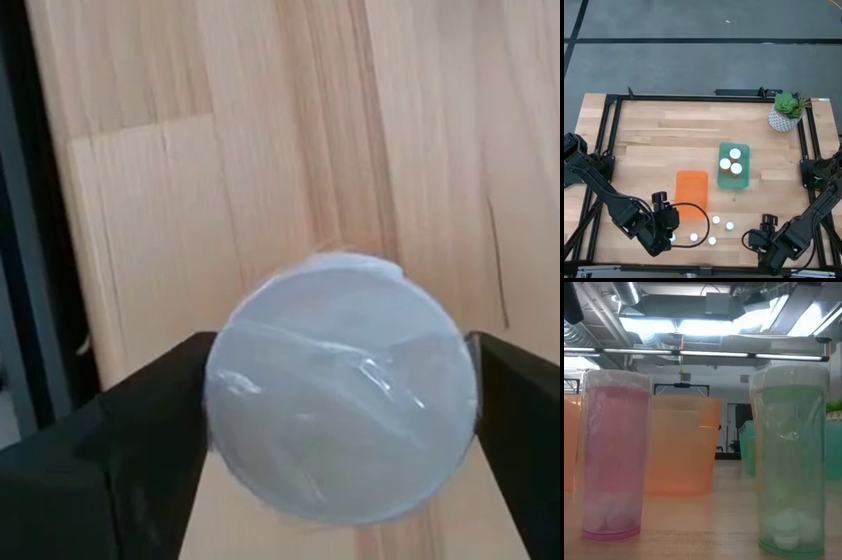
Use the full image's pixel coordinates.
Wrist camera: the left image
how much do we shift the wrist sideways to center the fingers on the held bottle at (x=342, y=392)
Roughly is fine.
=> About 3 mm left.
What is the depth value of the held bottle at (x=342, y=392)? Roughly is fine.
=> It's roughly 87 mm from the lens.
